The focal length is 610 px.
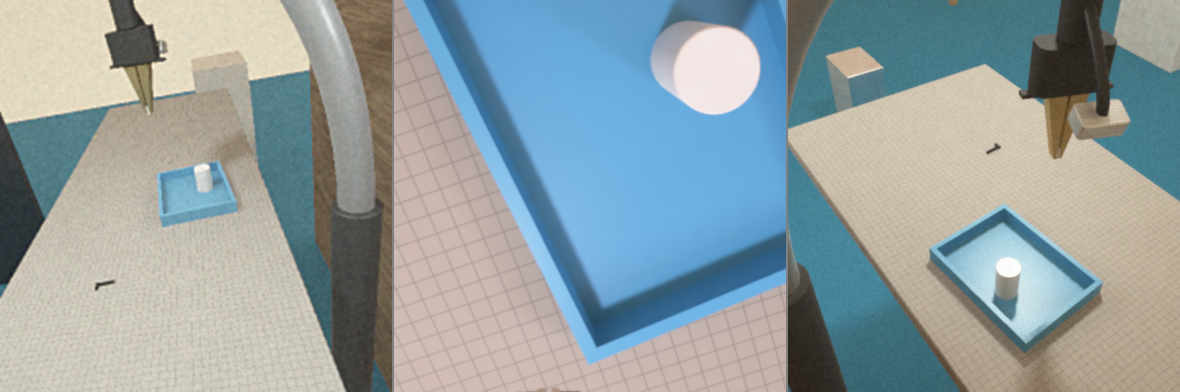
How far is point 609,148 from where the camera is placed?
308 mm

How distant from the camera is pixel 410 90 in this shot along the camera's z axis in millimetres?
293

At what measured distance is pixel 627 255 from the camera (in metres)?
0.327

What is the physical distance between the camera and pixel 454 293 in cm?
32.9

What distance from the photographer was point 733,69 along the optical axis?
246 millimetres

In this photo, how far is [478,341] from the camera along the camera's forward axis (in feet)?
1.112

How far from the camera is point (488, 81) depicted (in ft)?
0.959

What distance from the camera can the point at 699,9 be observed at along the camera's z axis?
0.951ft

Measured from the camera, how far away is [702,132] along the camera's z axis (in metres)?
0.309
